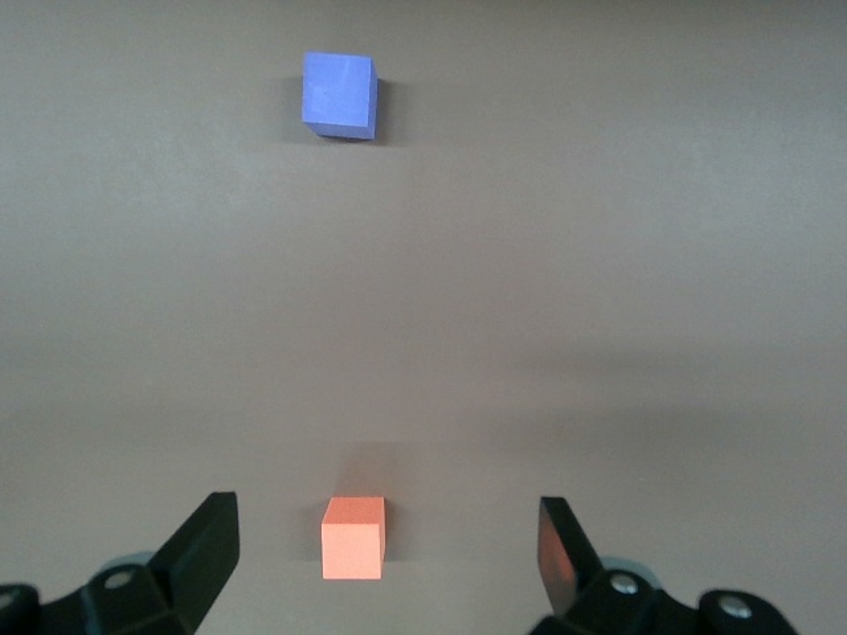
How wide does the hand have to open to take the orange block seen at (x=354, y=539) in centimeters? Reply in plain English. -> Maybe 6.7cm.
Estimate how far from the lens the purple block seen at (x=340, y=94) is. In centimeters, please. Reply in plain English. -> Estimated at 45.9cm.
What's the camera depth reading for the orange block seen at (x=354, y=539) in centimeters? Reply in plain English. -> That's 52.8cm.
